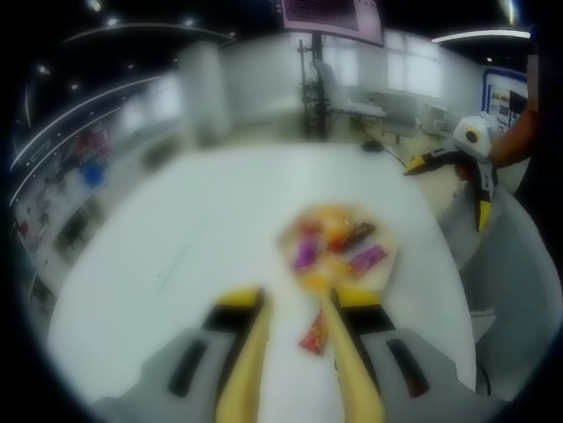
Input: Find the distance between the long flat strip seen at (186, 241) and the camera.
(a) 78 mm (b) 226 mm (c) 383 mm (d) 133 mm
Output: (c)
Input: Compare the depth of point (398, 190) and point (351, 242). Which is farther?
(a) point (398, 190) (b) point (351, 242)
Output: (a)
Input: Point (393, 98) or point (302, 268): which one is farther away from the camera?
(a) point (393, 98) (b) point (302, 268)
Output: (a)
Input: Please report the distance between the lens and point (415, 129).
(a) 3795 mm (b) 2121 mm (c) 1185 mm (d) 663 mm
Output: (b)
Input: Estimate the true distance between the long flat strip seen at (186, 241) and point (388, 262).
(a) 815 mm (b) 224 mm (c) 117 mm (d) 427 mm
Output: (d)
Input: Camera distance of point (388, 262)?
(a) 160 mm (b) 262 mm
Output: (b)
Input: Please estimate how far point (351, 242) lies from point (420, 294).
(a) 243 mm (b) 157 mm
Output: (b)
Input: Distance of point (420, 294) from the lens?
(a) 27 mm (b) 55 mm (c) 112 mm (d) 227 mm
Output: (d)
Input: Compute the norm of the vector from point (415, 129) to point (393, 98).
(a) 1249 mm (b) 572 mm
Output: (b)
